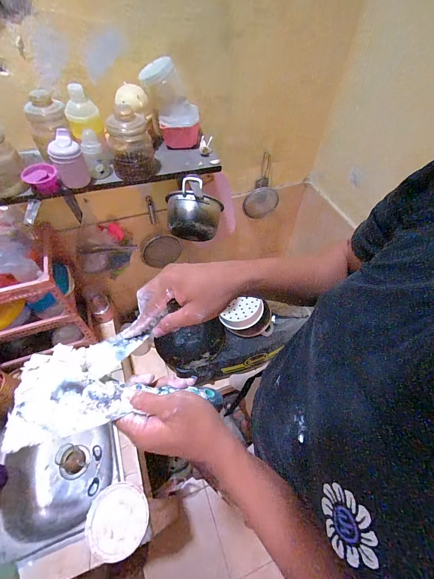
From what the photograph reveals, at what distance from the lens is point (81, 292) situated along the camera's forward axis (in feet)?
3.460

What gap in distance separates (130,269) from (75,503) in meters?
0.835

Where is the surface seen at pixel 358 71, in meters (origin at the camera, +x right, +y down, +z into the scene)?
(0.337, -0.519, 0.639)

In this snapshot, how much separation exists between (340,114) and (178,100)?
1.524 ft

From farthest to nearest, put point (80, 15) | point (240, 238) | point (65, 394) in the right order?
point (240, 238) → point (80, 15) → point (65, 394)

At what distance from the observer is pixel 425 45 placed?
1.793ft

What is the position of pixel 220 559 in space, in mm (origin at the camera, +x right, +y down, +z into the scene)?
(16, 1419, 1412)

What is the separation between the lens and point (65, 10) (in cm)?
52.8

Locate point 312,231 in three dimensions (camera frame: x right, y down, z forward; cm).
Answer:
(43.0, -26.1, 120.2)

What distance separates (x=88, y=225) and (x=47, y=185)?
332 millimetres

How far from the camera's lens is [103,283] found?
3.569 feet

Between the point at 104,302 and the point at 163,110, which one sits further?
the point at 104,302

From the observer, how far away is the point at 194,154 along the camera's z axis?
73.8 centimetres

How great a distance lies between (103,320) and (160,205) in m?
0.547

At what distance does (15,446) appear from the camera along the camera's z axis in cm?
19.9

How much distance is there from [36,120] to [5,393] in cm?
82.5

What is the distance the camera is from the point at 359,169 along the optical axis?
882 millimetres

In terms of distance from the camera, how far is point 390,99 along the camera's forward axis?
2.240ft

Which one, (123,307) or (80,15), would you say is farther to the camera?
(123,307)

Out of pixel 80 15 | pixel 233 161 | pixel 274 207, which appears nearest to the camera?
pixel 80 15

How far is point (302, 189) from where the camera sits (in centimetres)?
106.6

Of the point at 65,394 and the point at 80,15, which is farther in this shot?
the point at 80,15

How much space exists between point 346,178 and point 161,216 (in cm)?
66.5
